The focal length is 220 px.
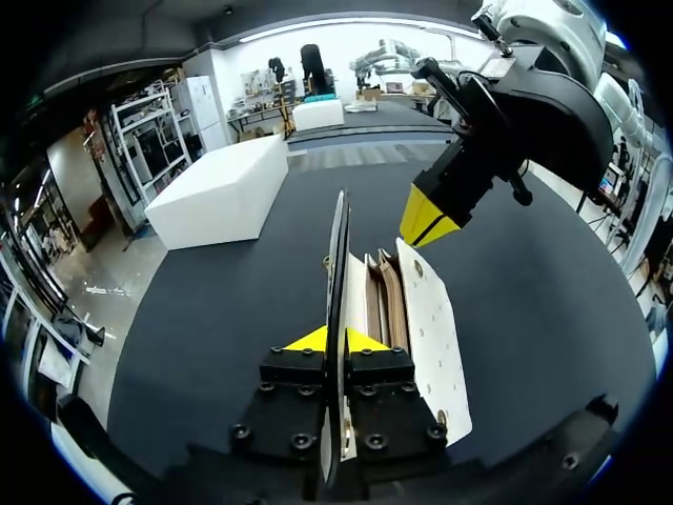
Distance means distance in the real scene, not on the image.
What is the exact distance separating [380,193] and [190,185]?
19.32 inches

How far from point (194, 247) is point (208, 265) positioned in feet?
0.38

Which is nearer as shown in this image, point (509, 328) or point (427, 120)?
point (509, 328)

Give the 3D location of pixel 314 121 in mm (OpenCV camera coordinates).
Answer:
(-145, -888, 1342)

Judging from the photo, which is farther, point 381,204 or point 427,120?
point 427,120

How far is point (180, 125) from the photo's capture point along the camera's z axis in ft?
10.53

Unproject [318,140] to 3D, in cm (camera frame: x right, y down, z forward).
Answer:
(-9.7, -59.7, 109.7)

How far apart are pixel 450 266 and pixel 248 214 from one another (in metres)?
0.42

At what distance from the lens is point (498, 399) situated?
18.3 centimetres

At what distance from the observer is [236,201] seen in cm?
42.5

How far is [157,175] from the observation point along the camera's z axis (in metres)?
2.58

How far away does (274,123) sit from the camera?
459.6 centimetres

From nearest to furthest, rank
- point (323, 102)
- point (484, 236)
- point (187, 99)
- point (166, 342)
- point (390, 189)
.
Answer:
point (166, 342), point (484, 236), point (390, 189), point (323, 102), point (187, 99)

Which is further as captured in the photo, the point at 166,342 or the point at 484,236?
the point at 484,236

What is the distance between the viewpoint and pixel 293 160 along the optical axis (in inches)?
33.99

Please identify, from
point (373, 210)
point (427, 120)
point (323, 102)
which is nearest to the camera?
point (373, 210)

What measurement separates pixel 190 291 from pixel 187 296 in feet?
0.04

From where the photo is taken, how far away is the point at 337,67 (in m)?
3.87

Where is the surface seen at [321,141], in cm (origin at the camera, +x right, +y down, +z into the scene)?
(-8.0, -59.2, 110.3)

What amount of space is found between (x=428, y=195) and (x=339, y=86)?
5.57 m

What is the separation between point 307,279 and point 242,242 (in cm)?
21.0

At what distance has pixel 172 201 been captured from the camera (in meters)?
0.41

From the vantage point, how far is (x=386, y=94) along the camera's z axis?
3.96 m
